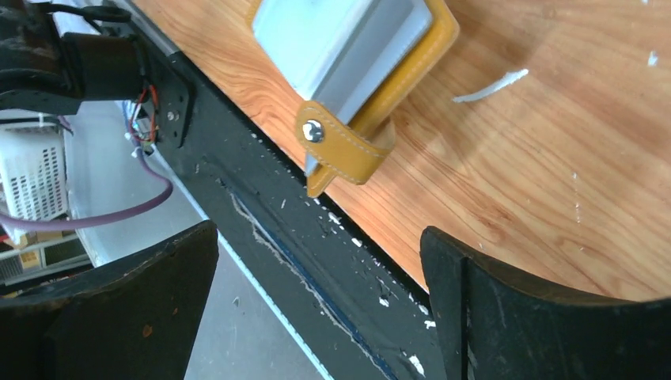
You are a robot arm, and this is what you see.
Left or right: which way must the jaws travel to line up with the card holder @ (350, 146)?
I'd say right.
